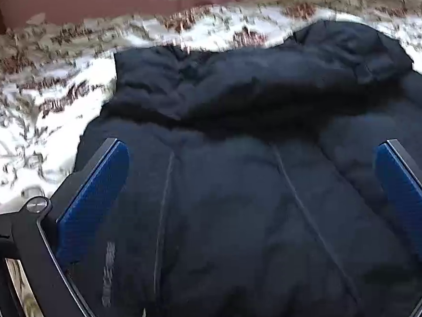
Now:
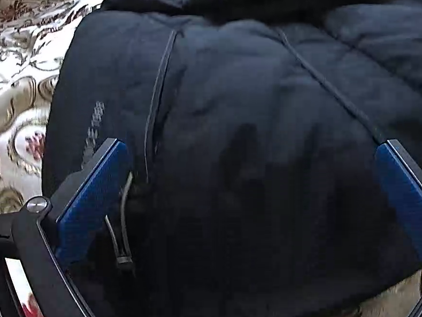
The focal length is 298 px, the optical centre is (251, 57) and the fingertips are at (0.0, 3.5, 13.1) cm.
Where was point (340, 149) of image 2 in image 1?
[320, 303]
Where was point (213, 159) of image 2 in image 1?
[212, 311]
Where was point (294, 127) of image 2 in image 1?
[281, 281]
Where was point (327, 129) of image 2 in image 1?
[310, 287]
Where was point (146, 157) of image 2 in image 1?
[156, 303]
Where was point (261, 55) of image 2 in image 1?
[255, 189]
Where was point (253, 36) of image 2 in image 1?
[249, 162]
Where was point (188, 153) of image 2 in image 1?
[190, 305]
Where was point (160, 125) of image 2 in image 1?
[165, 274]
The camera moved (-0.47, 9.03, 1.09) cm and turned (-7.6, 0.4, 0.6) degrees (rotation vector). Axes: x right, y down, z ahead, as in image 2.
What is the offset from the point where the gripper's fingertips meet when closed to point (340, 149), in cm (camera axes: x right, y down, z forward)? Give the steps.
Match in image 1: (320, 303)
Lens distortion: too large to triangulate
Depth ≈ 14.6 cm
Right of the camera ≈ 4.6 cm
Down from the camera ≈ 4.8 cm
From the fingertips = (right, down, depth) - fingertips = (4.6, 4.8, 14.6) - (0.0, 3.5, 13.1) = (4.6, 1.3, 1.5) cm
Would closing now pinch that exact spot? maybe
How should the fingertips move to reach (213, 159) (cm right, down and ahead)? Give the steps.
Match in image 1: (212, 311)
Lens distortion: too large to triangulate
Depth ≈ 14.4 cm
Right of the camera ≈ -1.9 cm
Down from the camera ≈ 5.2 cm
From the fingertips = (right, down, depth) - fingertips = (-1.9, 5.2, 14.4) - (0.0, 3.5, 13.1) = (-1.9, 1.7, 1.3) cm
Would closing now pinch that exact spot? no
